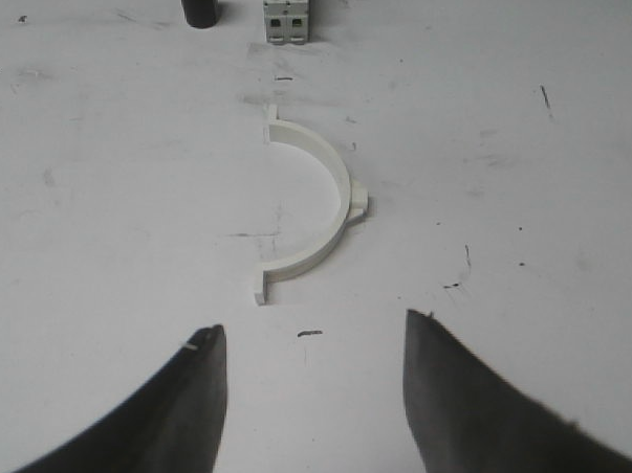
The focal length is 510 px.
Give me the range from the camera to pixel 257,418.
about 11.9 inches

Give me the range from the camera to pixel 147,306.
about 13.1 inches

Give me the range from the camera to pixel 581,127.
about 15.9 inches

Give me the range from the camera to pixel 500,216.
about 14.4 inches

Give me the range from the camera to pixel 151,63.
about 16.8 inches

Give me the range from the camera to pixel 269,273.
about 13.0 inches

